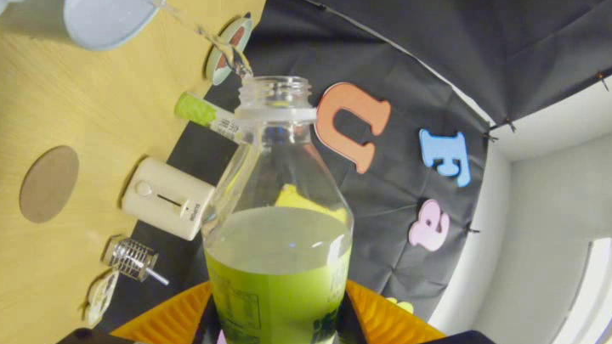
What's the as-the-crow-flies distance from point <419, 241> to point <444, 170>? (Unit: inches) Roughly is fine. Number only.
15

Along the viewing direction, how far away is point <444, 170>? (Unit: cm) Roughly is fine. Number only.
114

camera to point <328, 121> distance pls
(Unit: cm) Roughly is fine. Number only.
90

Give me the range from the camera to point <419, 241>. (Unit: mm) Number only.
1049

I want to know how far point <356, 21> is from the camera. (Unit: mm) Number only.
957

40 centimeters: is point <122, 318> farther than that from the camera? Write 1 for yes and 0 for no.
1

